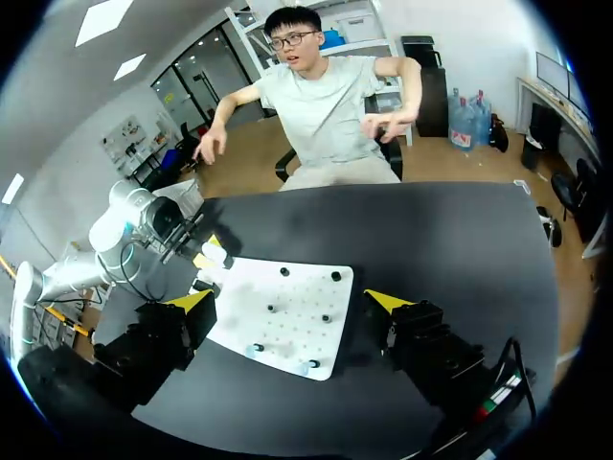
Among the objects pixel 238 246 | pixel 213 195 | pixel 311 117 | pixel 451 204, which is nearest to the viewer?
pixel 451 204

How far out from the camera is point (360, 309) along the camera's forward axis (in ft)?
0.775

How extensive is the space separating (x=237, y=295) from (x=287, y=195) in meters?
0.243

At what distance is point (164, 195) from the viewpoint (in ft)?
2.183

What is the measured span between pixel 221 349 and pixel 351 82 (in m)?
0.758

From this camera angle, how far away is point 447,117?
1.314m

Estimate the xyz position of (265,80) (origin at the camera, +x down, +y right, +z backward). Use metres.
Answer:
(-0.535, -0.111, -0.612)

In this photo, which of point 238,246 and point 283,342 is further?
point 238,246

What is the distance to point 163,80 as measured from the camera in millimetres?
3060

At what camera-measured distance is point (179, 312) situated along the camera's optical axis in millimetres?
67

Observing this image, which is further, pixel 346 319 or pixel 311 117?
pixel 311 117

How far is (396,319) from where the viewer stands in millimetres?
69

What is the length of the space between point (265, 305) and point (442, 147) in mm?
1990

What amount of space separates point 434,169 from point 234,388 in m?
1.752

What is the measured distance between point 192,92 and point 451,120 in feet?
15.838

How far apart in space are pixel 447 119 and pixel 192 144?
3.830 metres

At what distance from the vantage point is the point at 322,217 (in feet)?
1.207

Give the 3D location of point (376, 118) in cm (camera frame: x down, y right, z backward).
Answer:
(-25.4, 19.5, -41.3)

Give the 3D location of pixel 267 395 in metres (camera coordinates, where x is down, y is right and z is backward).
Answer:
(0.224, -0.036, -0.192)

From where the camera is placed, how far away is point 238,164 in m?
2.613

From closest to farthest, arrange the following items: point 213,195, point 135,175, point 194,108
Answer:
1. point 213,195
2. point 135,175
3. point 194,108

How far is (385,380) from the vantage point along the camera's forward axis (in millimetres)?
162

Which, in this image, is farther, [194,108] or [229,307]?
[194,108]
